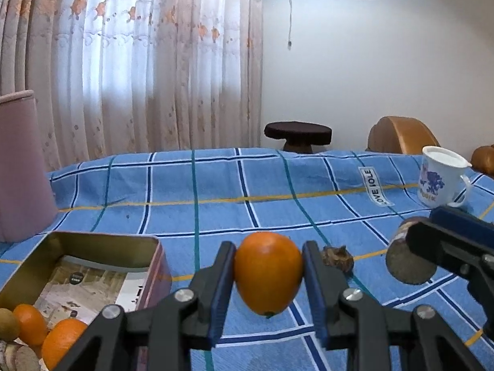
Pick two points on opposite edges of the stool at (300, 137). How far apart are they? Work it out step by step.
Physical size ~ 58.1 cm
Endpoints: (264, 132), (330, 141)
Size in the image = sqrt((330 - 264)**2 + (141 - 132)**2) = 67 px
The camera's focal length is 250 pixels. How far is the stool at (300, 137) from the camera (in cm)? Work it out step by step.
Depth = focal length * physical size / size in the image = 250 * 58.1 / 67 = 216.8 cm
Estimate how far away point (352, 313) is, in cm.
7.0
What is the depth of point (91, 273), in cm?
20.2
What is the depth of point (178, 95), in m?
1.380
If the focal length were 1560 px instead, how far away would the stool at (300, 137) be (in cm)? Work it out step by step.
Depth = focal length * physical size / size in the image = 1560 * 58.1 / 67 = 1352.8 cm
